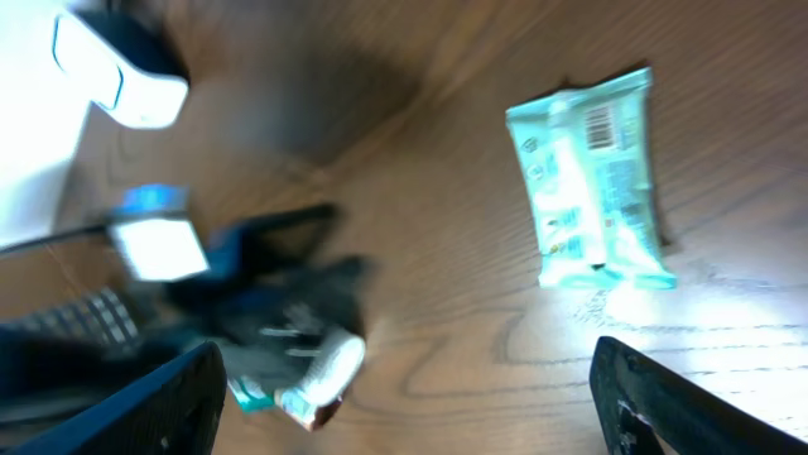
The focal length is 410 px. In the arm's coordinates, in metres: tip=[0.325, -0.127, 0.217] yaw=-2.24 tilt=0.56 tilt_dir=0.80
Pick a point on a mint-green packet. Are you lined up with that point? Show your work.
Mint-green packet: at (576, 128)
Where the gripper would land: (579, 176)
Offset right in the picture ≈ -0.007 m
Offset up in the picture ≈ 0.030 m
Picture right, in the arm's axes = (cos(yaw), sin(yaw)) = (cos(-2.24), sin(-2.24)) = (-0.620, -0.784)
Picture up, in the arm's axes = (-sin(yaw), cos(yaw)) = (0.784, -0.620)
Move = offset right · picture right + offset up · picture up = -0.007 · (-0.620, -0.784) + 0.030 · (0.784, -0.620) = (0.028, -0.013) m
Goal = tip + move = (0.325, -0.127) + (0.028, -0.013) = (0.353, -0.140) m
Distance to move = √(0.028² + (-0.013)²) = 0.031 m
Lined up (within 0.02 m)? 0.031 ≥ 0.02, so no
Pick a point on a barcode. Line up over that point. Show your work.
Barcode: at (599, 114)
Where the gripper would land: (579, 176)
Offset right in the picture ≈ 0.005 m
Offset up in the picture ≈ 0.039 m
Picture right, in the arm's axes = (cos(yaw), sin(yaw)) = (cos(-2.24), sin(-2.24)) = (-0.620, -0.784)
Picture up, in the arm's axes = (-sin(yaw), cos(yaw)) = (0.784, -0.620)
Move = offset right · picture right + offset up · picture up = 0.005 · (-0.620, -0.784) + 0.039 · (0.784, -0.620) = (0.027, -0.028) m
Goal = tip + move = (0.325, -0.127) + (0.027, -0.028) = (0.352, -0.155) m
Distance to move = √(0.027² + (-0.028)²) = 0.039 m
Lined up to begin with (within 0.02 m)? 0.039 ≥ 0.02, so no
